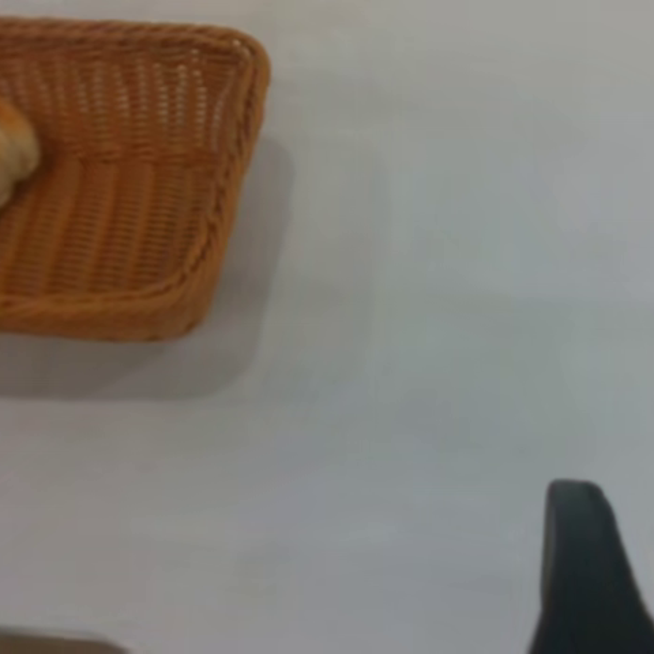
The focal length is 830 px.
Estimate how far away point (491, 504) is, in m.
0.432
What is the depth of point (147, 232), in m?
0.498
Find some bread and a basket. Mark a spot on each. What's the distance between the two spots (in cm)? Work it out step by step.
Bread: pixel (8, 150), depth ≈ 48.1 cm
Basket: pixel (105, 248), depth ≈ 49.0 cm
Offset across the image ≈ 7.6 cm
Depth offset = 49.0 − 48.1 = 0.9 cm
Distance = √(offset across the image² + depth offset²) = √(7.6² + 0.9²) = 7.7 cm
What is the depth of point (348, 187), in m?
0.535
